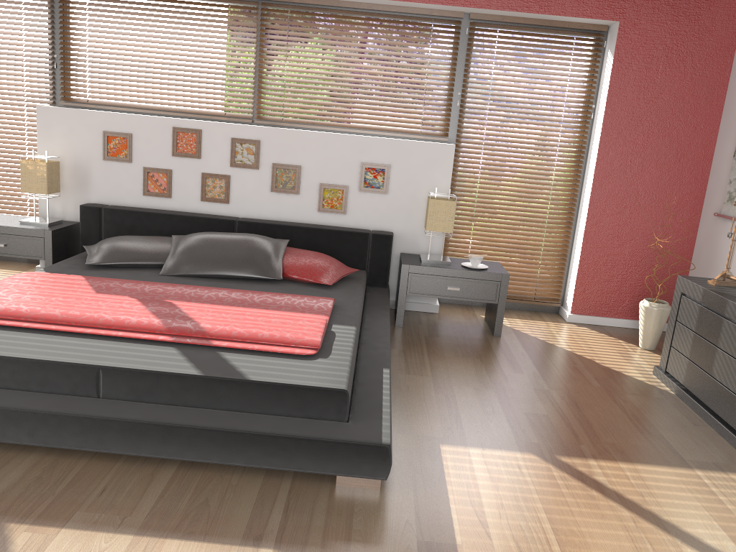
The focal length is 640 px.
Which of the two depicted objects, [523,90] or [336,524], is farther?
[523,90]

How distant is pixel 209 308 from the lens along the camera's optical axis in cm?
299

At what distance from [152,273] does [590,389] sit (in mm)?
2558

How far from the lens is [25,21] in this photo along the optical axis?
15.1 feet

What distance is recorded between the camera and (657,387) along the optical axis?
355cm

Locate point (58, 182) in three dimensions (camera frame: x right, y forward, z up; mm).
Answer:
(-2114, 4355, 641)

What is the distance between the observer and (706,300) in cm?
327

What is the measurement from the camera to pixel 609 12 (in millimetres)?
4246

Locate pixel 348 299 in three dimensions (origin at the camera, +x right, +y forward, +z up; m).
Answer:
(-0.11, 3.58, -0.13)

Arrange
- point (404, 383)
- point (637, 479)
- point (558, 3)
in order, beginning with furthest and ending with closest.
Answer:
point (558, 3)
point (404, 383)
point (637, 479)

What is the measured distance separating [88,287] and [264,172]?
5.28 feet

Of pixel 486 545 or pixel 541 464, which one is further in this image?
pixel 541 464

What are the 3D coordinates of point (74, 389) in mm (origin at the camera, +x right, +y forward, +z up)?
(-1087, 2359, -422)

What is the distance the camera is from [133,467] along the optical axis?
7.43 ft

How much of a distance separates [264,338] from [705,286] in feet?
7.59

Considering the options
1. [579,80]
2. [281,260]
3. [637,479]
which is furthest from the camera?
[579,80]

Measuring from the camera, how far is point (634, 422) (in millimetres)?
3050

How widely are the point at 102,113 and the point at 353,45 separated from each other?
180 cm

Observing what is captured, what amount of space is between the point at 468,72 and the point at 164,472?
343cm

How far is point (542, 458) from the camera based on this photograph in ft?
8.56

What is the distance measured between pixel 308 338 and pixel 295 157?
204cm

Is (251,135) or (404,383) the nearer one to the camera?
(404,383)

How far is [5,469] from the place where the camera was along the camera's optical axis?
2.18 meters
